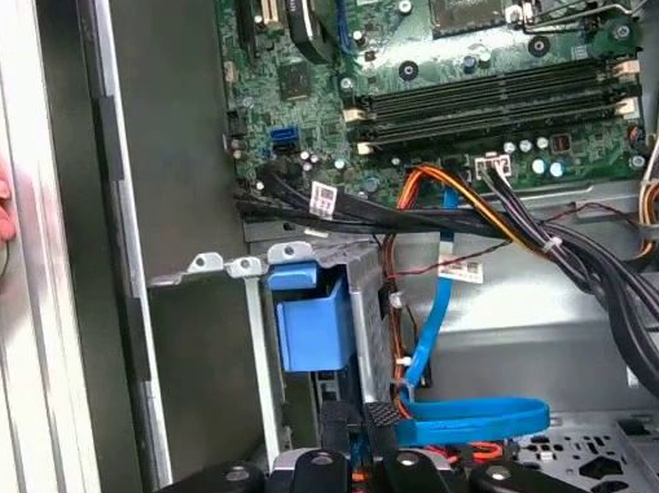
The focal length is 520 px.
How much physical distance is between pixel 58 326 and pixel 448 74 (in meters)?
0.347

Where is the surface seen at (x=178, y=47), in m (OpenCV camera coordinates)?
(-0.081, -0.107, 0.270)

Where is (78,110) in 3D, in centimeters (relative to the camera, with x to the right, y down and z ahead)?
(-9.3, -5.0, 18.5)

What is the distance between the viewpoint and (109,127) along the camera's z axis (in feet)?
0.619

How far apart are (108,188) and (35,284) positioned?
10.77 inches

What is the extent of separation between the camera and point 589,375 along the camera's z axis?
1.037 feet

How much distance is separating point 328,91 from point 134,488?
24.0 centimetres

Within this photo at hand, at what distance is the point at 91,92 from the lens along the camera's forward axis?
18.5 cm

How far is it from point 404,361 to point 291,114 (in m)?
0.169

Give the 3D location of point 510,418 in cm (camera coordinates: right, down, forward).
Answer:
(6.1, 5.8, 17.5)

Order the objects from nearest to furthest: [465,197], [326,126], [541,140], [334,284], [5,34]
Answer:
[334,284], [465,197], [541,140], [326,126], [5,34]

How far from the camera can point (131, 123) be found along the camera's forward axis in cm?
20.9

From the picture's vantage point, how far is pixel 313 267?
0.616 feet

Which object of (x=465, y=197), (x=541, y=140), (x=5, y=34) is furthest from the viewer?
(x=5, y=34)

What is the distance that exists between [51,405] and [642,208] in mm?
443

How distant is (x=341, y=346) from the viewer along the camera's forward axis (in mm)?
189

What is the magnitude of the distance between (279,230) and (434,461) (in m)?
0.241

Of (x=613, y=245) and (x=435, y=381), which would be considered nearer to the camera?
(x=613, y=245)

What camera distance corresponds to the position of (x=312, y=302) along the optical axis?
188 millimetres

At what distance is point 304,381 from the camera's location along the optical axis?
0.196 m

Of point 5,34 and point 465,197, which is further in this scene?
point 5,34

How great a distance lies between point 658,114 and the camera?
0.279 meters
